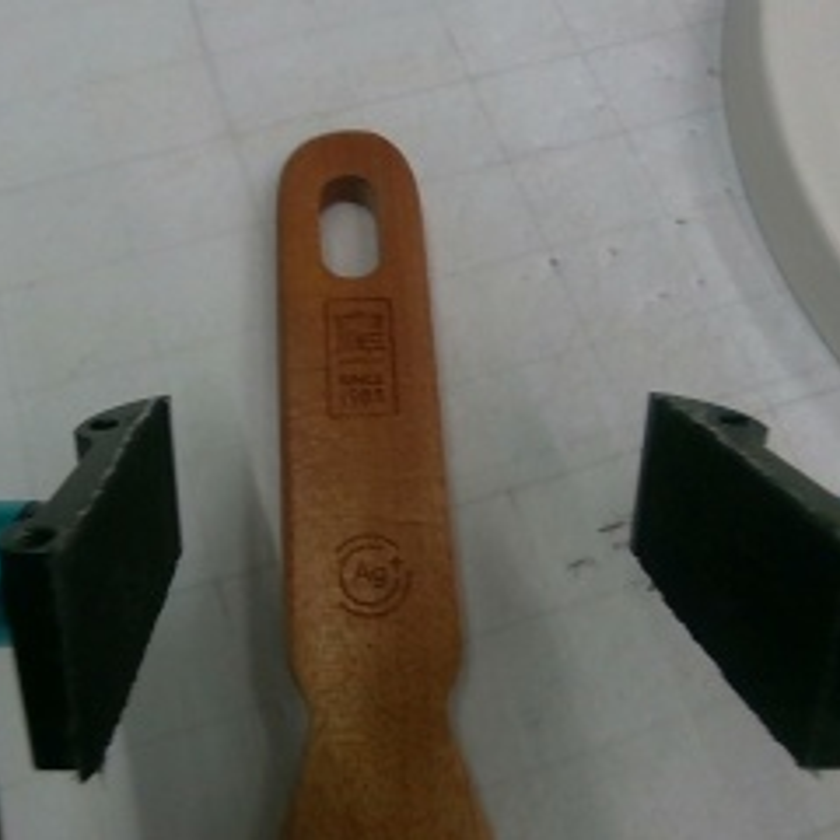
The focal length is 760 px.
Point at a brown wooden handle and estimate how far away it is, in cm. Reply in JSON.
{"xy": [369, 509], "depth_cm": 11.0}
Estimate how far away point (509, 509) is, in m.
0.118
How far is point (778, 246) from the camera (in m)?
0.132
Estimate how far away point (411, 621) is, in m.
0.105
